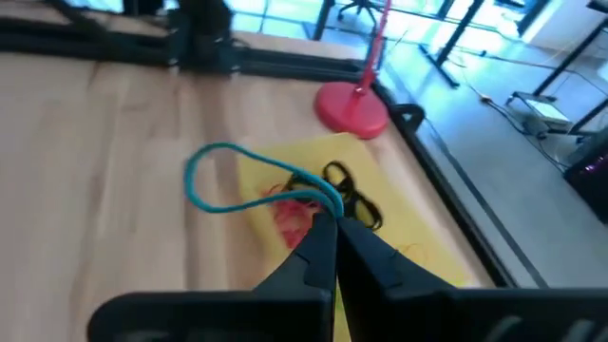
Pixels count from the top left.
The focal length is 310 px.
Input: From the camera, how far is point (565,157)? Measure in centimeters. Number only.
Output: 272.5
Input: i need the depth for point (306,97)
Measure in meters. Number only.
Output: 0.611
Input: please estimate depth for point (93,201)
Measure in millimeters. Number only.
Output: 346
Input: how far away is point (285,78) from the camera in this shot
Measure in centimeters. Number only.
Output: 63.3
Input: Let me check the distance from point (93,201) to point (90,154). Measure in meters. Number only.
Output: 0.075
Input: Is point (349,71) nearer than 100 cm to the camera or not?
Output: Yes.
